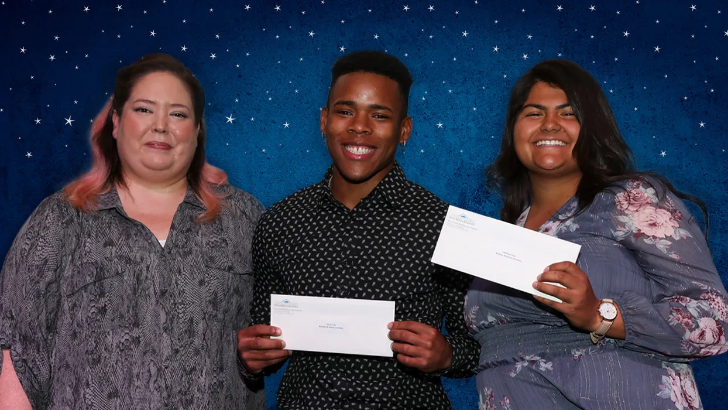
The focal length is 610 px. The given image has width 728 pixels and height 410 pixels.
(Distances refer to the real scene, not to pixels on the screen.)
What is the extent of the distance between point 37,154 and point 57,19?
0.74 meters

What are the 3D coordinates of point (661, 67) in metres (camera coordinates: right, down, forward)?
(1.47, -0.68, 3.02)

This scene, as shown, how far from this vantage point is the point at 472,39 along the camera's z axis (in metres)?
3.15

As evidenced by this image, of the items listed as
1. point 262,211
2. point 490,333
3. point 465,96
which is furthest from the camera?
point 465,96

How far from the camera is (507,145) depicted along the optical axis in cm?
252

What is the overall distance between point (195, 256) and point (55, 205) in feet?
1.83

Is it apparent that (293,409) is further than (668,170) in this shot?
No

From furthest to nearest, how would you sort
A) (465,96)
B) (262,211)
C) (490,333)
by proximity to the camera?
(465,96), (262,211), (490,333)

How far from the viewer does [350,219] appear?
7.63 feet

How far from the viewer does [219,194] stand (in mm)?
2588

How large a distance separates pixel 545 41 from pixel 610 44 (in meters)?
0.31

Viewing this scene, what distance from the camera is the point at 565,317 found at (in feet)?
6.61

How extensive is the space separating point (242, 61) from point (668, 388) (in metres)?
2.49

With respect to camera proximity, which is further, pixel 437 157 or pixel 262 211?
pixel 437 157

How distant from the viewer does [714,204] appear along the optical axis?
9.96ft

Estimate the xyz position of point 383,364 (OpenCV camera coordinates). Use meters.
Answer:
(0.07, 0.57, 2.20)

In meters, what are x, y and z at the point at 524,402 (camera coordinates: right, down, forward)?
(0.53, 0.66, 2.05)

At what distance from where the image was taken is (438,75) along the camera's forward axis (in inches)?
125

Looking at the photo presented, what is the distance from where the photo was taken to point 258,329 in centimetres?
214

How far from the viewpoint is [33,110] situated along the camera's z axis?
3.31 m

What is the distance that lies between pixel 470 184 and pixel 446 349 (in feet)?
4.17

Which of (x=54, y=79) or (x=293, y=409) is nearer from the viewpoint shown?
(x=293, y=409)

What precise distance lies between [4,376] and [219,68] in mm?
1796
